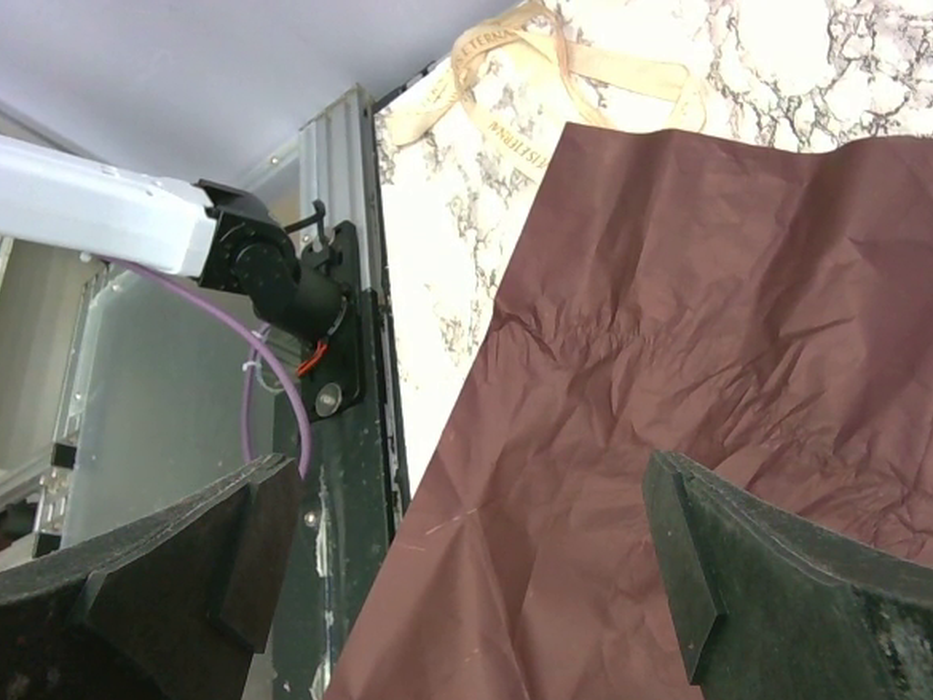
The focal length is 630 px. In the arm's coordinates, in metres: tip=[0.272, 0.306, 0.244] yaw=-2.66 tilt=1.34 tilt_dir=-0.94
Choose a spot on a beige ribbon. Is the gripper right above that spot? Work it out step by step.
Beige ribbon: at (661, 80)
Where the gripper would land: (713, 576)
Error right in the image ≈ 0.017 m (measured in the arm's xy plane; from this camera angle, the point appears left of the landing spot)
Error up in the image ≈ 0.348 m
Image right, in the arm's axes = (cos(yaw), sin(yaw)) = (cos(-2.66), sin(-2.66)) = (-0.886, -0.463)
Image up, in the arm's axes = (-sin(yaw), cos(yaw)) = (0.463, -0.886)
Move = error right × image right + error up × image up = 0.017 × (-0.886, -0.463) + 0.348 × (0.463, -0.886) = (0.146, -0.316) m
New position = tip + move = (0.272, 0.306) + (0.146, -0.316) = (0.418, -0.010) m
Length of the move = √(0.146² + (-0.316)²) = 0.348 m
Lined up (within 0.02 m)? 0.348 ≥ 0.02, so no
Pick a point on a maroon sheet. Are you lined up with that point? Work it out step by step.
Maroon sheet: at (779, 318)
Where the gripper would land: (713, 576)
Error right in the image ≈ 0.057 m
Error up in the image ≈ 0.133 m
Image right, in the arm's axes = (cos(yaw), sin(yaw)) = (cos(-2.66), sin(-2.66)) = (-0.886, -0.463)
Image up, in the arm's axes = (-sin(yaw), cos(yaw)) = (0.463, -0.886)
Move = error right × image right + error up × image up = 0.057 × (-0.886, -0.463) + 0.133 × (0.463, -0.886) = (0.011, -0.144) m
New position = tip + move = (0.272, 0.306) + (0.011, -0.144) = (0.283, 0.162) m
Length of the move = √(0.011² + (-0.144)²) = 0.144 m
Lined up (within 0.02 m)? 0.144 ≥ 0.02, so no
